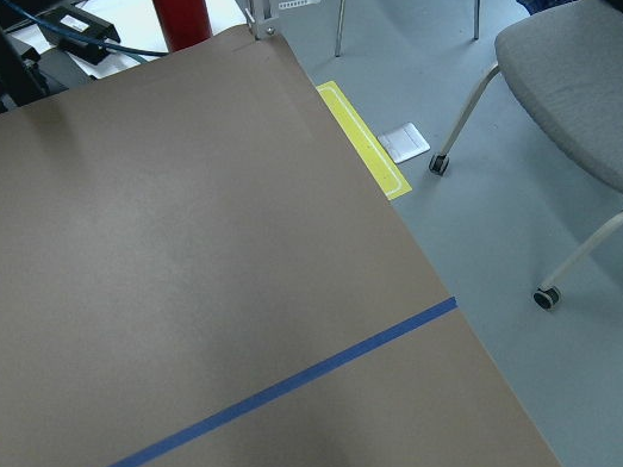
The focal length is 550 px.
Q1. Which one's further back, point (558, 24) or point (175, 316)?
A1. point (558, 24)

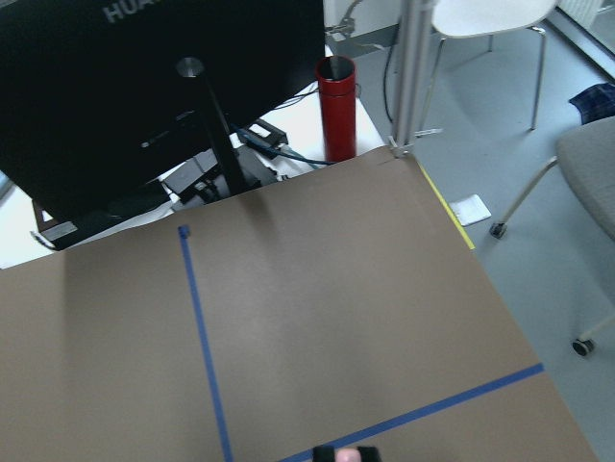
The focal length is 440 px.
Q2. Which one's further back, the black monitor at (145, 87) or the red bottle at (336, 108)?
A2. red bottle

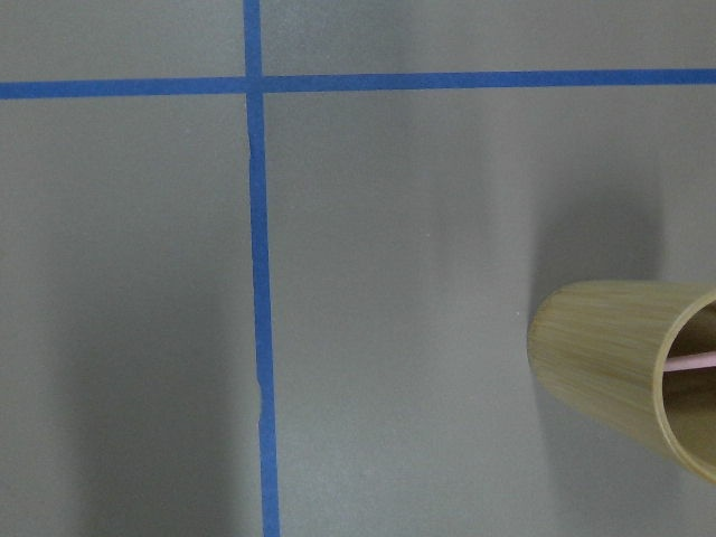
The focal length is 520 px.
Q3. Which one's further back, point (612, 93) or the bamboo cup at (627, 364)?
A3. point (612, 93)

